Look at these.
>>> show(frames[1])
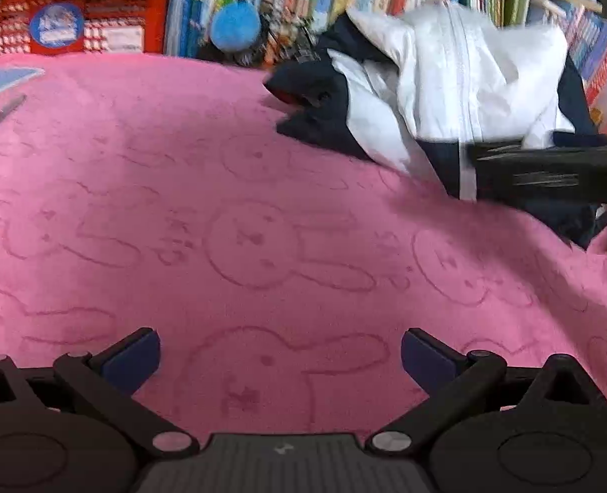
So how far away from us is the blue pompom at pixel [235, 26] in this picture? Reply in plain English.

Judging by eye, the blue pompom at pixel [235, 26] is 44.1 centimeters from the camera.

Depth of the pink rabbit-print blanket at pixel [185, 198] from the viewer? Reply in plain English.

Seen from the camera, the pink rabbit-print blanket at pixel [185, 198] lies at a depth of 23.9 centimeters.

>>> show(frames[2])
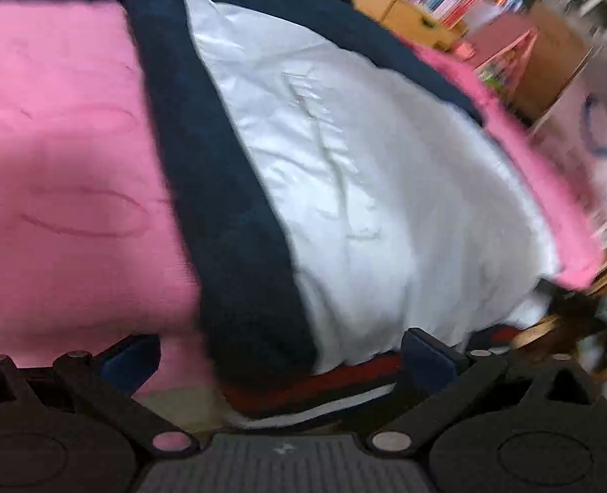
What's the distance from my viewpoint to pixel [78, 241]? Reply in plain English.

In this image, the depth of pixel [78, 241] is roughly 11.1 centimeters.

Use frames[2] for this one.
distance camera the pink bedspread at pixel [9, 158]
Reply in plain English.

The camera sees the pink bedspread at pixel [9, 158] at a depth of 11.1 centimeters.

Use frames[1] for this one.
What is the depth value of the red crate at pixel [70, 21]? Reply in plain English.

The range from the camera to the red crate at pixel [70, 21] is 40.4 centimeters.

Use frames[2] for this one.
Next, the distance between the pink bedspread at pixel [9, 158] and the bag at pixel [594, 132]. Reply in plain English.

Between the pink bedspread at pixel [9, 158] and the bag at pixel [594, 132], the distance is 81.2 centimeters.

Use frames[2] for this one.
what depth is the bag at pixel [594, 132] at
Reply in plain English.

Relative to the camera, the bag at pixel [594, 132] sits at a depth of 52.6 centimeters.

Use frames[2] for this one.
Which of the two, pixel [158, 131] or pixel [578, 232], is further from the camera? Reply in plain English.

Comparing pixel [158, 131] with pixel [578, 232], the object at greater depth is pixel [578, 232].

